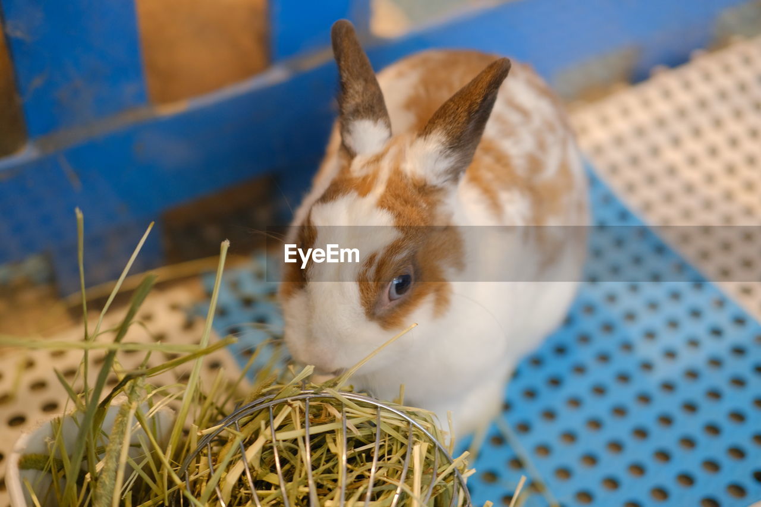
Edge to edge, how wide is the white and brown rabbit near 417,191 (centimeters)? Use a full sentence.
Measured across, the white and brown rabbit near 417,191 comes to 14 cm.
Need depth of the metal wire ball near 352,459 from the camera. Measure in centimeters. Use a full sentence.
The distance from the camera to the metal wire ball near 352,459 is 54 cm.
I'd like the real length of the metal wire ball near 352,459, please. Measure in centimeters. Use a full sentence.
The length of the metal wire ball near 352,459 is about 12 cm.
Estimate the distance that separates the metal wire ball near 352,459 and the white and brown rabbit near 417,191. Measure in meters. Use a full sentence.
Taking depth into account, the metal wire ball near 352,459 and the white and brown rabbit near 417,191 are 0.13 m apart.
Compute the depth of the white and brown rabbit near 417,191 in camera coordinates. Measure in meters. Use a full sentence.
The white and brown rabbit near 417,191 lies at roughly 0.57 m from the camera.
